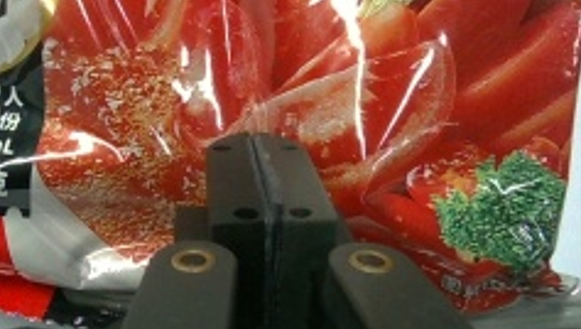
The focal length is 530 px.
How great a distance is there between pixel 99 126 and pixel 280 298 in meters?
0.04

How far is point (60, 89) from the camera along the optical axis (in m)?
0.09

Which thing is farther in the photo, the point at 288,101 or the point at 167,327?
the point at 288,101

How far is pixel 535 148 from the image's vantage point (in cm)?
9.9

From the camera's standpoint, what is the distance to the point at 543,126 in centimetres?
10.0

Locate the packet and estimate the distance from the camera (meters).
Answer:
[236, 72], 0.096 meters

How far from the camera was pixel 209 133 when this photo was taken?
9.5cm

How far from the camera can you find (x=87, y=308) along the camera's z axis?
3.52 inches

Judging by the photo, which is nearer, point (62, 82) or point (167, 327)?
point (167, 327)

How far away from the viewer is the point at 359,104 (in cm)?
9.9

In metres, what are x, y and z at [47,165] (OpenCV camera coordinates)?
(-0.042, 0.000, 0.087)

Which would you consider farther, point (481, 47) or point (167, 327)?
point (481, 47)

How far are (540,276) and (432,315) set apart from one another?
4.0cm

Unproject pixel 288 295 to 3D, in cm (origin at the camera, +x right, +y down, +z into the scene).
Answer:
(-0.1, 2.0, 8.1)

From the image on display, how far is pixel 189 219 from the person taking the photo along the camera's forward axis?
88 millimetres

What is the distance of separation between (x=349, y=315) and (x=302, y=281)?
1.4 cm

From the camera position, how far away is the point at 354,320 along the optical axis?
6.6cm

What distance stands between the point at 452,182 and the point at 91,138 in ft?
0.21
